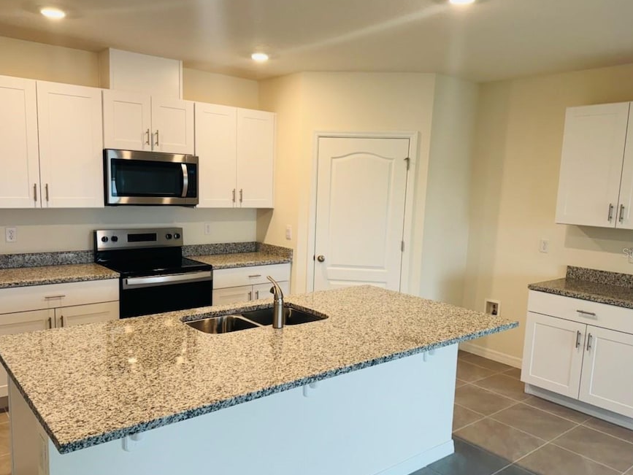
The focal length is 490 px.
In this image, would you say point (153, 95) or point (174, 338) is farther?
point (153, 95)

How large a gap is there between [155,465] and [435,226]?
10.7 feet

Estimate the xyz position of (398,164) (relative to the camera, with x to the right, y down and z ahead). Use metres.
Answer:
(0.70, -0.62, 4.21)

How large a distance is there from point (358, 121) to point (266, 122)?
0.86m

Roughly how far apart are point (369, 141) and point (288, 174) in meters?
0.78

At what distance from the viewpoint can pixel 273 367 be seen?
1733 mm

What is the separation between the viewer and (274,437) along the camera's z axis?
2.07 m

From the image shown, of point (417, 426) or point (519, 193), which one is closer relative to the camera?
point (417, 426)

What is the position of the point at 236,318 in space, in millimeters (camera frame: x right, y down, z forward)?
(-410, 414, 2461)

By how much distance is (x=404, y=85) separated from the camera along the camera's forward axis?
4.12m

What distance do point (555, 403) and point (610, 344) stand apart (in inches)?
27.1

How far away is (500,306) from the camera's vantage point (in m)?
4.50

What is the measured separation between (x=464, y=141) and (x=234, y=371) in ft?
11.6

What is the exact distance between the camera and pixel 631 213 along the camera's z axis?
340 centimetres

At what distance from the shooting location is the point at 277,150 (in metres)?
4.56

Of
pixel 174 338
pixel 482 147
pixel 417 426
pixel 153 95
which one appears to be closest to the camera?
pixel 174 338

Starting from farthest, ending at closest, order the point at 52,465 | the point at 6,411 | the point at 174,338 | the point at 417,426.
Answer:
1. the point at 6,411
2. the point at 417,426
3. the point at 174,338
4. the point at 52,465

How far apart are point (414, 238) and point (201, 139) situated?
6.56 ft

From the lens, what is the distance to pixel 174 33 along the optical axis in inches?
126

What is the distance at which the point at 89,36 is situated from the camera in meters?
3.32

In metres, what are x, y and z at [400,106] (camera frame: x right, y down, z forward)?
(0.70, -1.10, 4.14)

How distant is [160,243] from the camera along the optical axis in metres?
4.16
